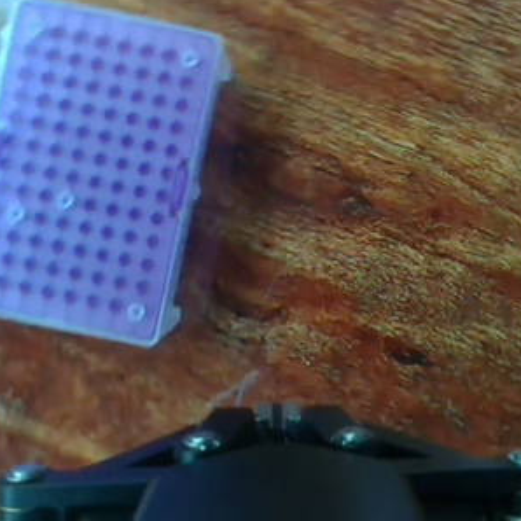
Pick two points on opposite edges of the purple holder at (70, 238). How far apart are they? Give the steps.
Real size ≈ 12.3 cm
Edge pixels: (57, 327), (123, 14)
Size in the image = √((123 - 57)² + (327 - 14)²) = 320 px
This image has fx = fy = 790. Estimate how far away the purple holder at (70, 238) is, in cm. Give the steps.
Depth = focal length · real size / size in the image = 790 · 12.3 / 320 = 30.4 cm
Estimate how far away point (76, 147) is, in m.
0.305
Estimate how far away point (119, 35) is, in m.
0.307
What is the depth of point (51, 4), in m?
0.307
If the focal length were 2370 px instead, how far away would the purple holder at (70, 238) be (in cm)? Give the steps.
Depth = focal length · real size / size in the image = 2370 · 12.3 / 320 = 91.1 cm
